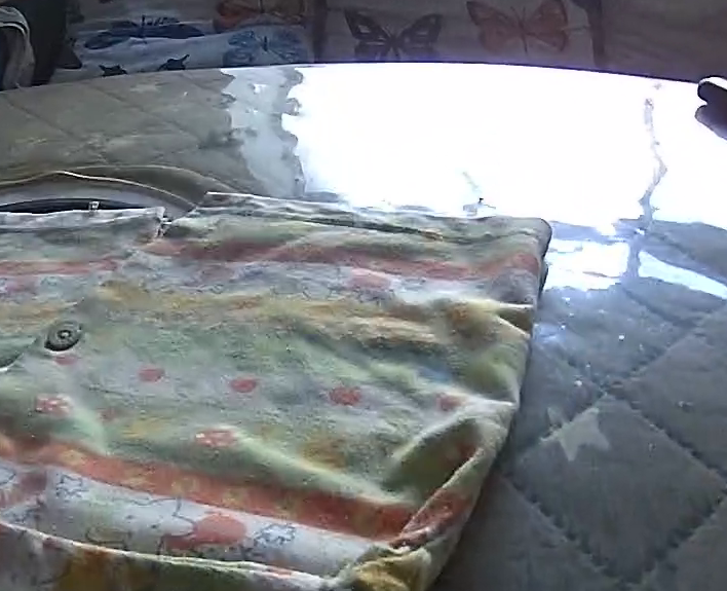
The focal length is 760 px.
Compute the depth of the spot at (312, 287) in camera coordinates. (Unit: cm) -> approx. 29.4 centimeters
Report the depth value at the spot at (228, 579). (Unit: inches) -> approx. 6.6 inches
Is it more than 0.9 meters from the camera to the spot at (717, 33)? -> yes
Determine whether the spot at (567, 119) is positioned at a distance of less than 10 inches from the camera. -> no
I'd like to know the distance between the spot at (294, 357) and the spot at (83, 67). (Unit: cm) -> approx. 155.7 centimeters
